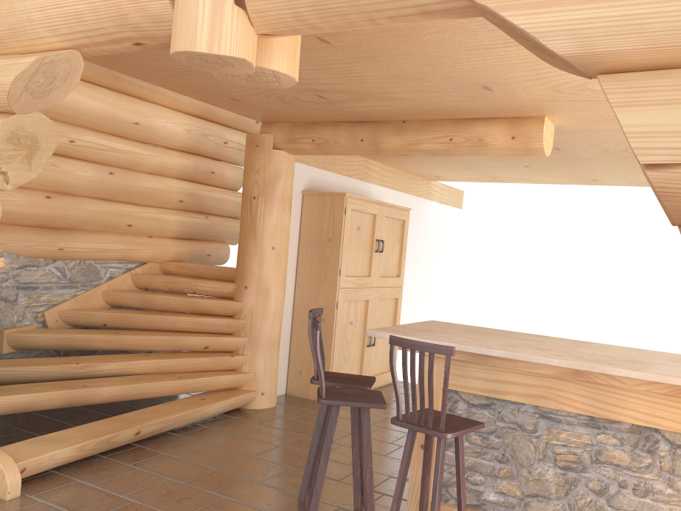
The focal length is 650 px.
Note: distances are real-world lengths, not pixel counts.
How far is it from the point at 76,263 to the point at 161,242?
1.07 m

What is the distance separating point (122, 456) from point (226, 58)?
346cm

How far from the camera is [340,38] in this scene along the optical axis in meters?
3.97

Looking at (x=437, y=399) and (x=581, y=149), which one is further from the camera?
(x=581, y=149)

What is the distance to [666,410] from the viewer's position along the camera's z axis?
3515 mm

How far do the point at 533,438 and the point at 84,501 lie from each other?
2.88m

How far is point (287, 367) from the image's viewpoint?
25.4ft

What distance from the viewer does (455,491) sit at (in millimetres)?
4122

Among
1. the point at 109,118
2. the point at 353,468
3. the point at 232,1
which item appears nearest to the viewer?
the point at 232,1

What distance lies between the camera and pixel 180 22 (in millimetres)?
2969

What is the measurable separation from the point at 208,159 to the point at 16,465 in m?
4.64

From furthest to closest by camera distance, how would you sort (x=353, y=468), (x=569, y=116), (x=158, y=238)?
(x=158, y=238), (x=569, y=116), (x=353, y=468)

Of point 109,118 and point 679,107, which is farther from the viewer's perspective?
point 109,118

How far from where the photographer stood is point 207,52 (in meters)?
2.94

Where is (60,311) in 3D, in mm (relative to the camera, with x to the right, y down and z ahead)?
(-2755, 555, 6449)

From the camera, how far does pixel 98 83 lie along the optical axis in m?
6.68

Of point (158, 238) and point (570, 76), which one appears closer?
point (570, 76)

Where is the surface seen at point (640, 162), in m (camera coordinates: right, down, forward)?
(0.94, -0.29, 2.04)

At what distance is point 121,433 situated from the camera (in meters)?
5.12

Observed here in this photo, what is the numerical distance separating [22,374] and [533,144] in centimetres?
473

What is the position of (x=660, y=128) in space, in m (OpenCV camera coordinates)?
(0.98, -0.39, 2.01)

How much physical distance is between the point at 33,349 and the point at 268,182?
9.18 feet

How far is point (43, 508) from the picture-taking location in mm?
4077
